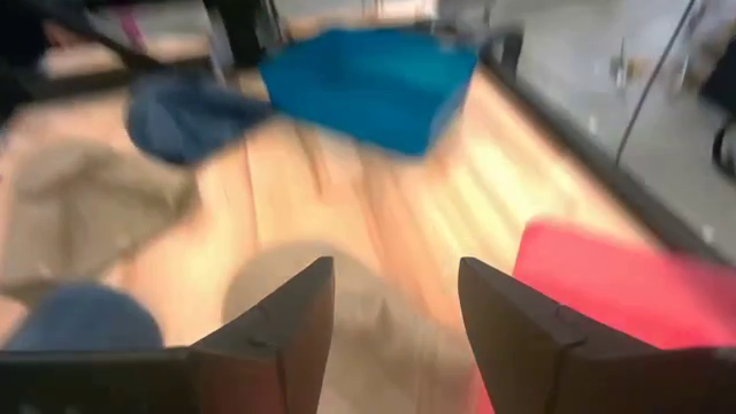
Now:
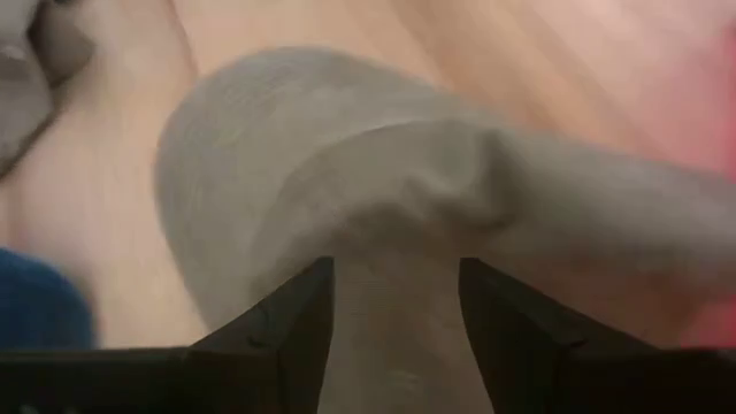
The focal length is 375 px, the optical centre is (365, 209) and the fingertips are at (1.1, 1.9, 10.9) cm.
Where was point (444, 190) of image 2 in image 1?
[362, 319]
